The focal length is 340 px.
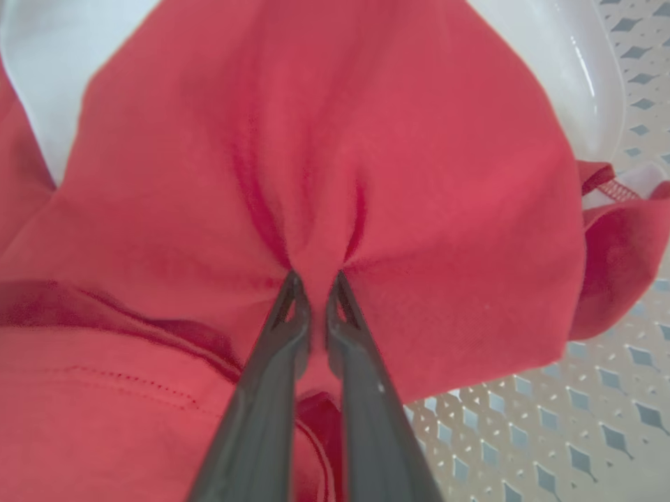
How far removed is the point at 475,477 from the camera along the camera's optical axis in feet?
0.371

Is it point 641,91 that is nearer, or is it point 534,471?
point 534,471

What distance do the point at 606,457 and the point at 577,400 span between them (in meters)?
0.018

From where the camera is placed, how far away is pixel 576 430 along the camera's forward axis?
0.348 ft

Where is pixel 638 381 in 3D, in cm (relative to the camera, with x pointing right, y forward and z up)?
(9.3, 10.3, -4.0)

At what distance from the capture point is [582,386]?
4.45 inches

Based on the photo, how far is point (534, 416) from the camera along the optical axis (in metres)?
0.116

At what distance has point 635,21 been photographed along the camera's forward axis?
4.83 inches

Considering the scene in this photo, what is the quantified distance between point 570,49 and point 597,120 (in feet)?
0.107

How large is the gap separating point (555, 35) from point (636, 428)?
0.154 metres

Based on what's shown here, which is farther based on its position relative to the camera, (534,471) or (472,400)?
(472,400)

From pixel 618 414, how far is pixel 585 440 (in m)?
0.013

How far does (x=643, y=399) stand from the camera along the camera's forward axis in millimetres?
100

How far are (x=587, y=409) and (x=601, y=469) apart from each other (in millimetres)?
18

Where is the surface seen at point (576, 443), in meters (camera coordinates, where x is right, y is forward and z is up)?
(0.075, 0.104, -0.060)

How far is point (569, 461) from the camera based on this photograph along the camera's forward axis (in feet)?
0.333

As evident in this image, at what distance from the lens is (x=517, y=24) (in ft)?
0.510

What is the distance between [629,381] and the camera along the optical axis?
0.346ft

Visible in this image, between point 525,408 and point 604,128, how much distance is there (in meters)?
0.122

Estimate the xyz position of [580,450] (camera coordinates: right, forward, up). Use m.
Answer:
(0.075, 0.102, -0.061)
